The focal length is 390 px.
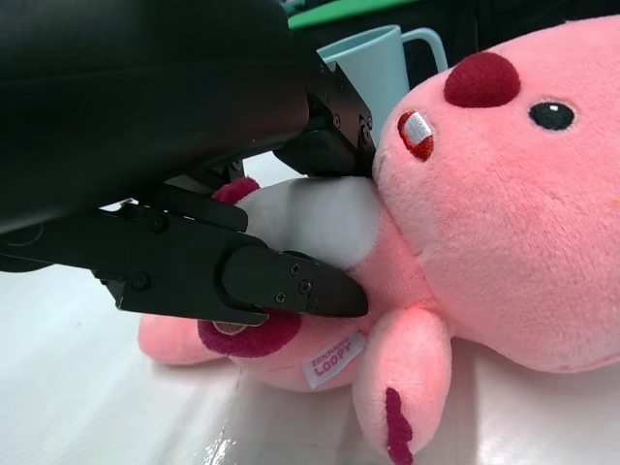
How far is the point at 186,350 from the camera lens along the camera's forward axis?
178 millimetres

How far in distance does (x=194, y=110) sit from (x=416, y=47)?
72.9 centimetres

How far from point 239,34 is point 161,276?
5.3cm

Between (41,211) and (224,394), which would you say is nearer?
(41,211)

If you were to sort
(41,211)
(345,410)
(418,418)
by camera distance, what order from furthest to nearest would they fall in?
1. (345,410)
2. (418,418)
3. (41,211)

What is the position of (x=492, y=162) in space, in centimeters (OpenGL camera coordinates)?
(4.6, 1.8, -9.9)

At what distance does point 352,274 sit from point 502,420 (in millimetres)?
70

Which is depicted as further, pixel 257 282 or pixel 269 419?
pixel 269 419

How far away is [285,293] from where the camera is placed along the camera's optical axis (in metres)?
0.10

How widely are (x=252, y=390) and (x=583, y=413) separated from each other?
4.92 inches

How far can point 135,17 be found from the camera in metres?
0.06

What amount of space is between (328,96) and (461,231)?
53mm

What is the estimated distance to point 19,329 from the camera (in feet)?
0.95

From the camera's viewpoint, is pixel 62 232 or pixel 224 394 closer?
pixel 62 232

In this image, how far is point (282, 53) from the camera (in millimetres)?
78

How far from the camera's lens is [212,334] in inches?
4.48

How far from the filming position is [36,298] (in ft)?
1.06

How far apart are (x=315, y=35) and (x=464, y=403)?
77.2 centimetres

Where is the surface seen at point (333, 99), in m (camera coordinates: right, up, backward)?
(0.005, 0.039, -0.113)

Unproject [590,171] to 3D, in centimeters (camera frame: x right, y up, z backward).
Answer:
(6.6, 1.5, -9.1)

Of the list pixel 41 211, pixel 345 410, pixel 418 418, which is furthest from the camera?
pixel 345 410

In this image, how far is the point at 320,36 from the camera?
2.477ft

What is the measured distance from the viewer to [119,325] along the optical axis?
24.8 centimetres
